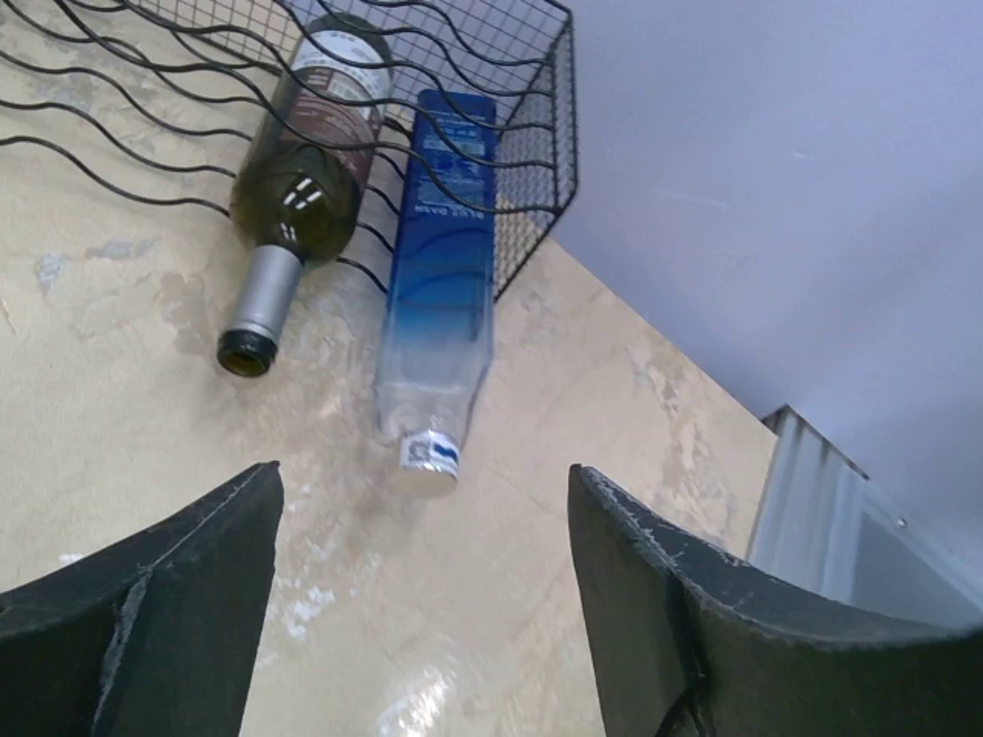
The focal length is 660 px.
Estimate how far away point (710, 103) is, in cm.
47.3
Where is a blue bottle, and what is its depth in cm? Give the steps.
Position in the image: (443, 231)
Endpoints: (390, 276), (493, 291)
Span in pixels = √((493 - 390)² + (291 - 276)²) = 104 px
True span ≈ 6.0 cm
Distance = focal length × true span / span in pixels = 660 × 6.0 / 104 = 38.1 cm
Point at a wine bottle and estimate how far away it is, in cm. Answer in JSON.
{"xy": [303, 169], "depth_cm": 36.8}
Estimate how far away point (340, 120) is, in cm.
39.2
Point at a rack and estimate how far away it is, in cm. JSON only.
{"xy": [74, 108], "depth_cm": 39.7}
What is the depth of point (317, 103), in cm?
39.0
